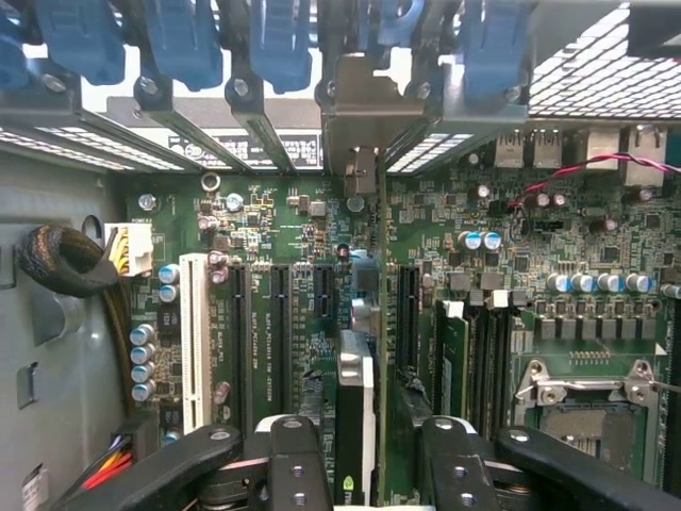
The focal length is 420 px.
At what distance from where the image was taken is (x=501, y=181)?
205mm

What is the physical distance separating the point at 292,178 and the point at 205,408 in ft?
0.386

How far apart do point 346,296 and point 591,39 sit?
141 millimetres

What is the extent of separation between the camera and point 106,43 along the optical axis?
82 mm

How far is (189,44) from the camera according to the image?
0.259ft

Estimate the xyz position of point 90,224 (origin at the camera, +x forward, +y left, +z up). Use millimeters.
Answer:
(186, 111, 16)

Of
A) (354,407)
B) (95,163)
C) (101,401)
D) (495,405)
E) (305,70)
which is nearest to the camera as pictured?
(305,70)

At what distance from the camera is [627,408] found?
0.705 ft

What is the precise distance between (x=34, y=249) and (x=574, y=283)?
23.0 cm

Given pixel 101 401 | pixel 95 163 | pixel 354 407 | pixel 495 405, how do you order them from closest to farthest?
pixel 354 407 → pixel 95 163 → pixel 101 401 → pixel 495 405

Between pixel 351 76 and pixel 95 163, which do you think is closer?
pixel 351 76

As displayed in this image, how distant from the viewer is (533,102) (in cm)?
15.1

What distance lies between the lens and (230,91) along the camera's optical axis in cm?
9.3

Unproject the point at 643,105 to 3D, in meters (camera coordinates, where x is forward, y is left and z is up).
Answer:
(0.153, -0.112, 0.057)

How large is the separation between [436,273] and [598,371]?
0.326 feet

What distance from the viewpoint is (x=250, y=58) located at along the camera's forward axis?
0.082 meters

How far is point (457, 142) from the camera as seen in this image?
120 mm

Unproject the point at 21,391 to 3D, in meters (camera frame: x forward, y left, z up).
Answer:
(0.144, 0.110, -0.045)

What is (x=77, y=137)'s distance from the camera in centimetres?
11.9

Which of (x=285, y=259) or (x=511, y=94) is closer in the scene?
(x=511, y=94)

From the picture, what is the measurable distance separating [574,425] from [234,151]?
22.1 cm

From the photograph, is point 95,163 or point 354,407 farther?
point 95,163

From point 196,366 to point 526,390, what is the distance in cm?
16.4
